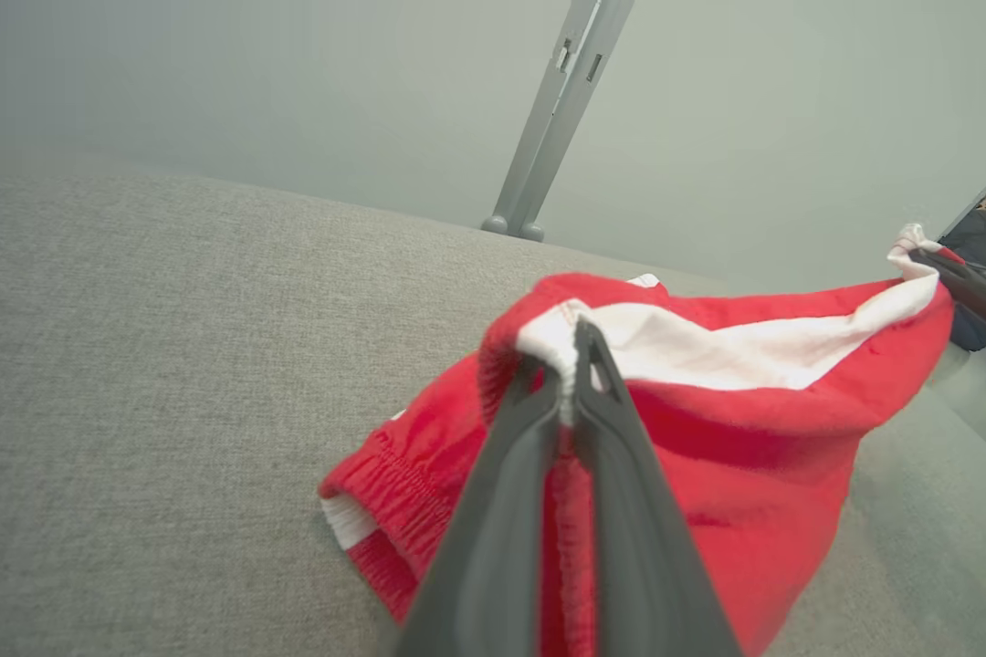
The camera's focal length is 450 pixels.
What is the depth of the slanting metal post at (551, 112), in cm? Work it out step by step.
True size ~ 6.9 cm
Edge pixels: (533, 105), (578, 122)
Size in pixels = sqrt((578 - 533)**2 + (122 - 105)**2) = 48 px
Depth = focal length * true size / size in pixels = 450 * 6.9 / 48 = 64.7 cm
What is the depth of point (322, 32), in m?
0.47
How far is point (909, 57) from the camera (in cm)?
72.2
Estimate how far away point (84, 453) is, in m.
0.13
